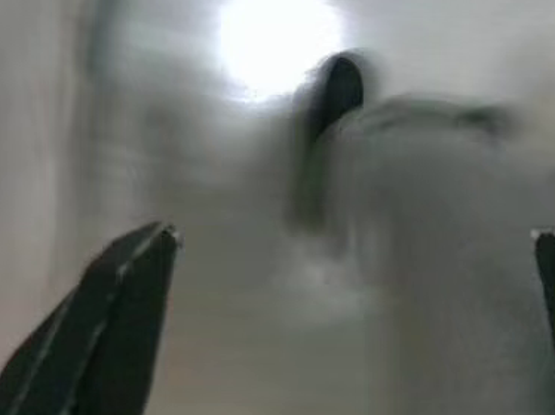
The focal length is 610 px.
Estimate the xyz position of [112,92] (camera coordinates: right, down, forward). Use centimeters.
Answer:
(-16.8, -11.8, 62.3)

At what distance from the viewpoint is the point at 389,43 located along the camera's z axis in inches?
24.58

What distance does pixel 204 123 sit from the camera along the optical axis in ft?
2.10

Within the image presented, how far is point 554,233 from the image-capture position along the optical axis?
0.10 m

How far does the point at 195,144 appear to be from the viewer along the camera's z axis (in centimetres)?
64.4

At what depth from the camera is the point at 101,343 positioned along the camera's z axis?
7.8cm

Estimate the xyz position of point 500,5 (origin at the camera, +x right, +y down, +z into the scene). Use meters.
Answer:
(0.238, -0.217, 0.619)

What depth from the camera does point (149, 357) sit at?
95mm

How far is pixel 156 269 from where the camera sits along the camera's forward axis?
0.332 feet

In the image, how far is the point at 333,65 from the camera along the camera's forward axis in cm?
62.9

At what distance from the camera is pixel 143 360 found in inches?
3.64
